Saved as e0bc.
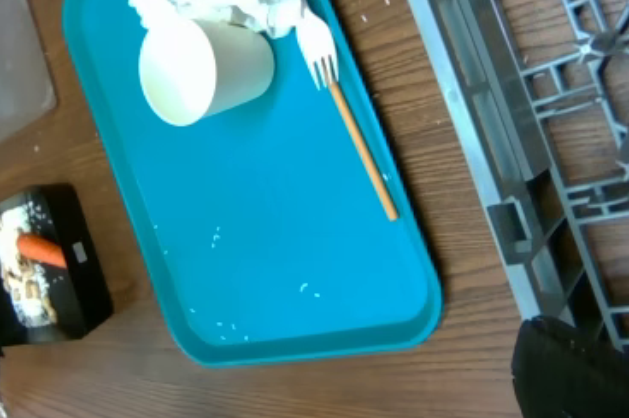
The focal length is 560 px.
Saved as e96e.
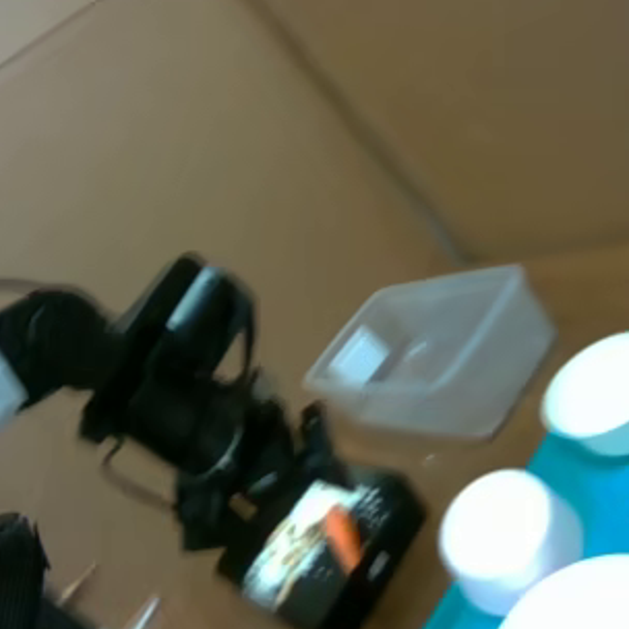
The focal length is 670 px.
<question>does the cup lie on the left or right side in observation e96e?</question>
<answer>right</answer>
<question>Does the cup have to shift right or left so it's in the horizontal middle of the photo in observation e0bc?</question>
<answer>right</answer>
